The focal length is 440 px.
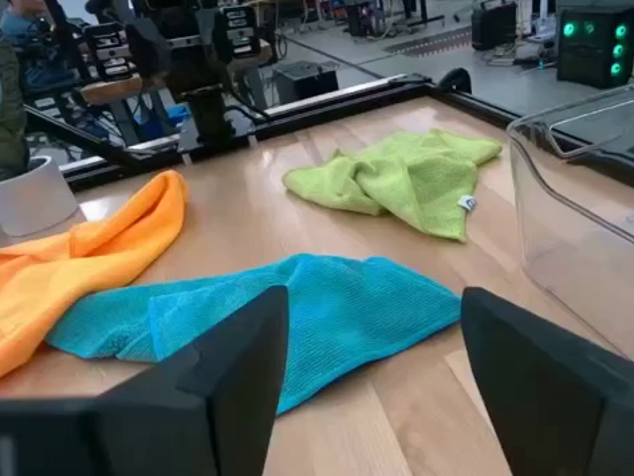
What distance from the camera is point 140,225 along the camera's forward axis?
48.9 centimetres

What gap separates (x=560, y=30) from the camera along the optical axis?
3.147 m

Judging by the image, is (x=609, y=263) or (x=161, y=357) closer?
(x=609, y=263)

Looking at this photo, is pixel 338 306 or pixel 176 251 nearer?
pixel 338 306

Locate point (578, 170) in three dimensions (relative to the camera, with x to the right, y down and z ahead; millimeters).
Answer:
(261, -67, 417)

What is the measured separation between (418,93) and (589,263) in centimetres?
55.8

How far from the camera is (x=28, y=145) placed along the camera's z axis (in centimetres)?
60.4

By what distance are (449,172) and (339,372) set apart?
0.844 ft

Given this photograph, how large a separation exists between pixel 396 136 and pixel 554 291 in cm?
36.6

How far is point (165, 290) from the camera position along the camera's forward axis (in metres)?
0.378

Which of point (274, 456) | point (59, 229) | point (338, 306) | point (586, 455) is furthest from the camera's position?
point (59, 229)

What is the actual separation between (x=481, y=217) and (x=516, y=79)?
363.9cm

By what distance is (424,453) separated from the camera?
220 mm

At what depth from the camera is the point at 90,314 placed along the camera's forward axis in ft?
1.223

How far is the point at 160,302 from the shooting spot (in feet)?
1.183

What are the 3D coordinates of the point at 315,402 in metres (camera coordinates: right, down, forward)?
(0.000, 0.099, 0.263)

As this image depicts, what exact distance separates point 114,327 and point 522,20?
4.857 meters

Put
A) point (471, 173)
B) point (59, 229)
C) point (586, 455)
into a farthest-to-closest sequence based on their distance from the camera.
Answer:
1. point (59, 229)
2. point (471, 173)
3. point (586, 455)

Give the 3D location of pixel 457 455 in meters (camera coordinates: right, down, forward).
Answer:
(0.071, 0.110, 0.215)

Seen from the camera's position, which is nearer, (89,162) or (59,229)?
(59,229)

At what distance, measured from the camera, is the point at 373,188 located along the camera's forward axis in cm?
43.2

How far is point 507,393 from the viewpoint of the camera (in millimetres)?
82

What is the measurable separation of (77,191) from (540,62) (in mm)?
3914
